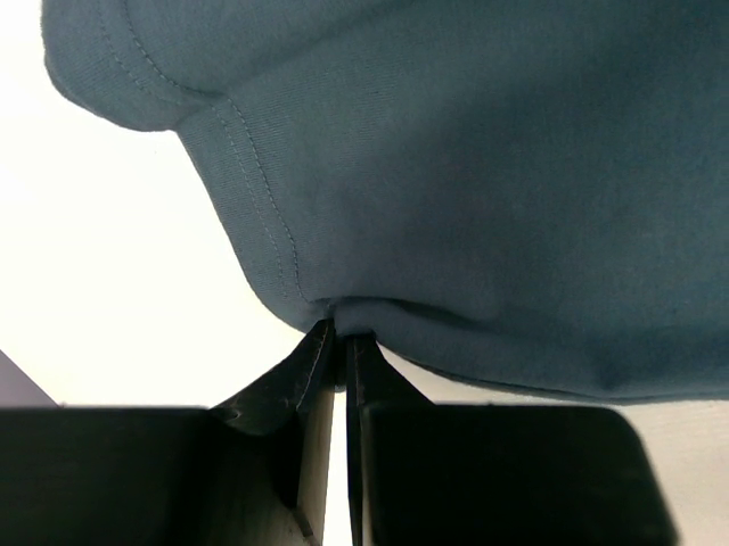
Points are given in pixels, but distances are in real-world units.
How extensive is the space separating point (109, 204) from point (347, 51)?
0.105m

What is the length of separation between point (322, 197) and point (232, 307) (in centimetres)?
6.3

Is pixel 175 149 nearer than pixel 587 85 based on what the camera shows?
No

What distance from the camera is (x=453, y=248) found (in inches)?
4.90

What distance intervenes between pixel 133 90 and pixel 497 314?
0.117 metres

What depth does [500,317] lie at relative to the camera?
0.428 feet

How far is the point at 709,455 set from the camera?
137mm

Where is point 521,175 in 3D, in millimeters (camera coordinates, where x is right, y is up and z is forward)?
(40, 26, 110)

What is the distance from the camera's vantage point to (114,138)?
0.468 ft

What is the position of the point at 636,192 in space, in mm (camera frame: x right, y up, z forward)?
(65, 21, 104)

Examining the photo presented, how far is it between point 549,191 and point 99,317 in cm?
19.1

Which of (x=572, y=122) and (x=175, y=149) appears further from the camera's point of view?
(x=175, y=149)

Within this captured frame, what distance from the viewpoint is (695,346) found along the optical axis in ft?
0.383

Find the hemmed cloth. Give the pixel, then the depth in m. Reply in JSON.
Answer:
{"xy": [456, 205], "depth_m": 0.119}

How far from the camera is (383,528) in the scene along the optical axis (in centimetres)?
3.0

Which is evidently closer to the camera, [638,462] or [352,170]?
[638,462]

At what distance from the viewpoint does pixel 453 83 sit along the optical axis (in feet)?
0.339

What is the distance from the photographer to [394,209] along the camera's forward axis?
124 mm
